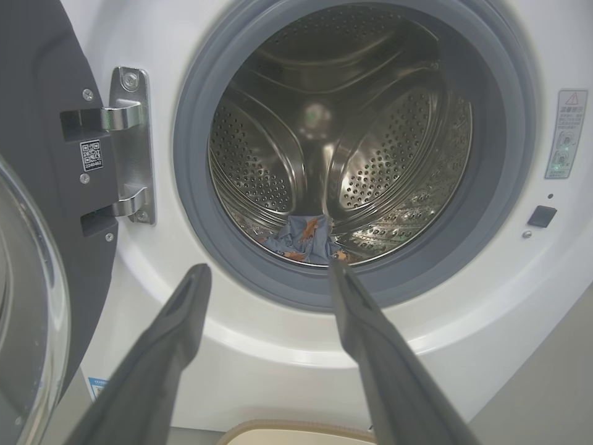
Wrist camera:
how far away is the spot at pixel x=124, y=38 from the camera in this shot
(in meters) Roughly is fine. about 0.20 m
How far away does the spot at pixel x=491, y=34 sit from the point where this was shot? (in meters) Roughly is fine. about 0.21 m
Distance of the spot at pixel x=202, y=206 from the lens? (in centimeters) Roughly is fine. about 28 cm
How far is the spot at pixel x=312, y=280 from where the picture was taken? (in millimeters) about 373 mm
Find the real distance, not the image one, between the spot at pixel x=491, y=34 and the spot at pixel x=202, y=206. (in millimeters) about 266 mm
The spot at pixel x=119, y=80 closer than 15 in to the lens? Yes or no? yes
